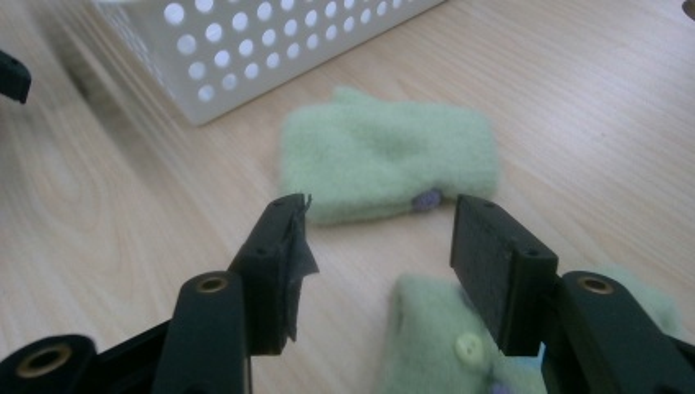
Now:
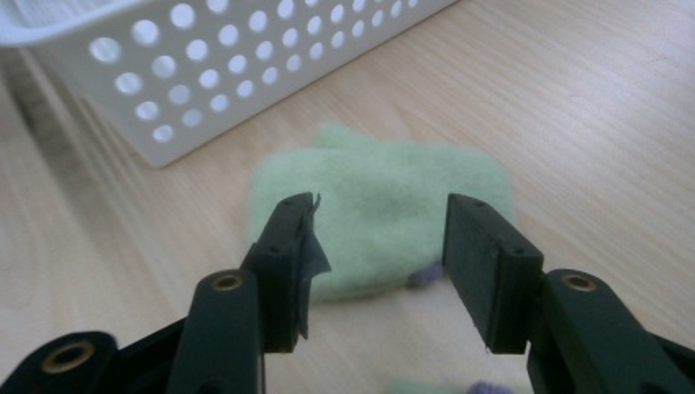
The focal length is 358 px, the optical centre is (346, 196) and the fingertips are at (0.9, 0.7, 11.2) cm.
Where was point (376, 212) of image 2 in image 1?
[385, 150]
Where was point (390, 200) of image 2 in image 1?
[397, 140]
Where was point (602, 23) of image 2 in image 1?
[571, 18]
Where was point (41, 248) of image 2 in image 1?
[101, 187]
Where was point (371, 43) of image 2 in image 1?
[376, 30]
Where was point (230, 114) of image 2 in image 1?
[259, 81]
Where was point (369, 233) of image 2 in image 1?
[380, 166]
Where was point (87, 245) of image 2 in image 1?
[140, 185]
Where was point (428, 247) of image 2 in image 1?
[428, 175]
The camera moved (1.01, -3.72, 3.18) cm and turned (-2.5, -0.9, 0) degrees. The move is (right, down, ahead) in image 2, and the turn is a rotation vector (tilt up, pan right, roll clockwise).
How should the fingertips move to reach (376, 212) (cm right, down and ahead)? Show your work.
Same point in image 1: (385, 150)
Lens distortion: small
With the camera's turn undone = (385, 150) rotated by (2.5, 0.9, 0) degrees = (391, 134)
Disparity in y = 134 - 212 = -78 px
Pixels from centre = 134 - 196 = -62 px
Depth = (focal length × move down - pixels from centre × move ahead) / disparity = (358 × (-3.72) - (-62) × 3.18) / (-78) = (-1331.76 - (-197.16)) / (-78) = -1134.6 / (-78) = 14.5 cm
Right of the camera = (x - centre x) × depth / focal length = (376 - 346) × 14.5 / 358 = 1.2 cm
Down from the camera = (y - centre y) × depth / focal length = (212 - 196) × 14.5 / 358 = 0.6 cm
Offset = (right, down, depth) - fingertips = (1.2, 0.6, 14.5) - (0.9, 0.7, 11.2) = (0.3, -0.1, 3.3) cm
Would closing now pinch that exact spot? no
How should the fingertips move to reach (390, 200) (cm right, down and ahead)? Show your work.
Same point in image 1: (397, 140)
Lens distortion: small
With the camera's turn undone = (397, 140) rotated by (2.5, 0.9, 0) degrees = (403, 124)
Disparity in y = 124 - 200 = -76 px
Pixels from centre = 124 - 196 = -72 px
Depth = (focal length × move down - pixels from centre × move ahead) / disparity = (358 × (-3.72) - (-72) × 3.18) / (-76) = (-1331.76 - (-228.96)) / (-76) = -1102.8 / (-76) = 14.5 cm
Right of the camera = (x - centre x) × depth / focal length = (390 - 346) × 14.5 / 358 = 1.8 cm
Down from the camera = (y - centre y) × depth / focal length = (200 - 196) × 14.5 / 358 = 0.2 cm
Offset = (right, down, depth) - fingertips = (1.8, 0.2, 14.5) - (0.9, 0.7, 11.2) = (0.9, -0.5, 3.3) cm
Would closing now pinch that exact spot? no
